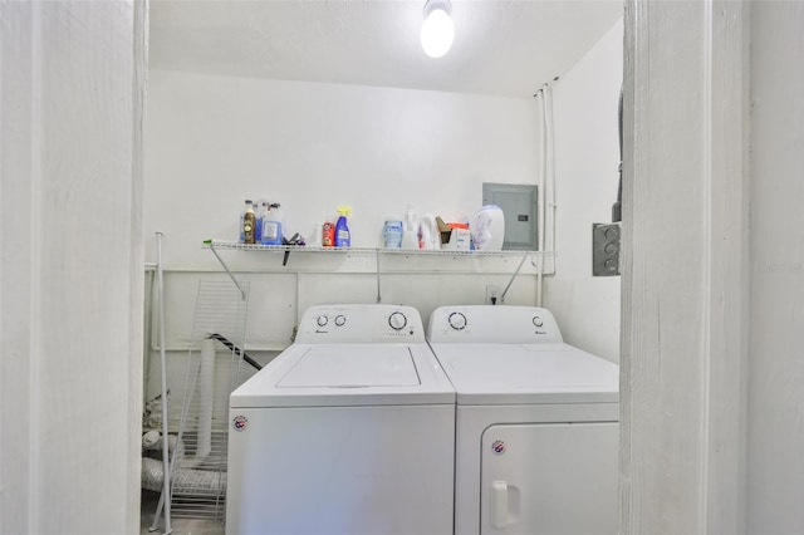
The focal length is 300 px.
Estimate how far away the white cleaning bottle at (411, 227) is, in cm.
180.7
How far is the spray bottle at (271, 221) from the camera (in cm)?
168.6
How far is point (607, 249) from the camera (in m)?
0.613
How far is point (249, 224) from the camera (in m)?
1.683
